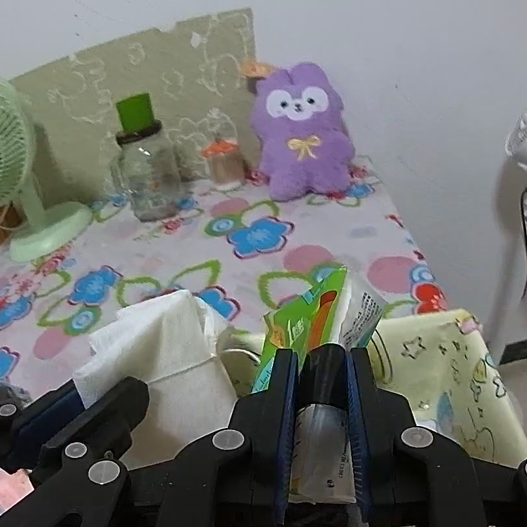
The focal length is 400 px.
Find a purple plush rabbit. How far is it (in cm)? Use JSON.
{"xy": [295, 118], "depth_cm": 54.2}
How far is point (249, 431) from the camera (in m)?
0.084
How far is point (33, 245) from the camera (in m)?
0.529
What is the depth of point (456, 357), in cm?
21.2
